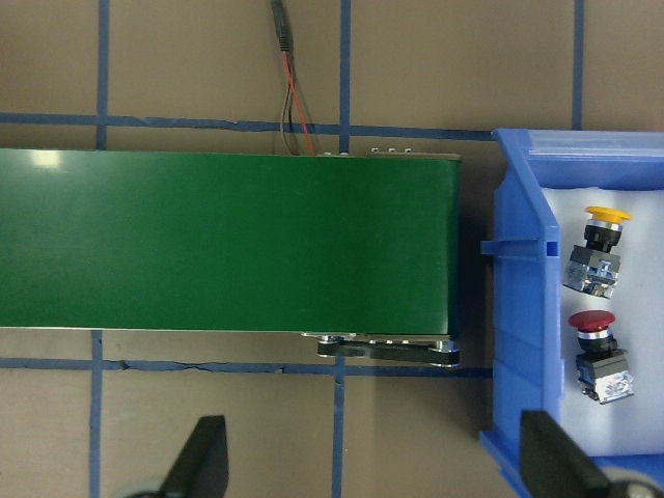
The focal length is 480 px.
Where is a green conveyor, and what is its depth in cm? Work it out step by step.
Location: (228, 239)
Endpoints: (229, 330), (230, 154)
Size in the image = √((230 - 229)² + (330 - 154)²) = 176 px
True size ≈ 14.7 cm
Depth = focal length × true size / size in the image = 480 × 14.7 / 176 = 40.1 cm
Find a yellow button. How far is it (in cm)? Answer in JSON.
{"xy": [605, 247], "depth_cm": 42.8}
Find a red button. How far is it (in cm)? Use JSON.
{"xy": [601, 352], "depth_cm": 43.6}
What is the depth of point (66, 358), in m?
0.47
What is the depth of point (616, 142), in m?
0.43
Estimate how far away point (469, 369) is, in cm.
48.8
